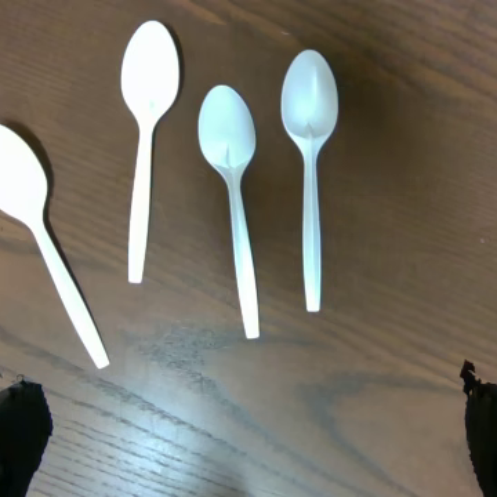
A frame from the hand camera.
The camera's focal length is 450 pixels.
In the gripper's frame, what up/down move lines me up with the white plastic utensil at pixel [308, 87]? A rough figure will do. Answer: Up by 4 centimeters
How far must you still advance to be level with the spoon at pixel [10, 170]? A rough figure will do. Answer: Roughly 21 centimeters
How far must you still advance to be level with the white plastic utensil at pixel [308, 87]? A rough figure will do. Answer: Roughly 24 centimeters
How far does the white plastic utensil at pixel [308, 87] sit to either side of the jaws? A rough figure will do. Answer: Right by 4 centimeters
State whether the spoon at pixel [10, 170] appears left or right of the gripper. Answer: Left
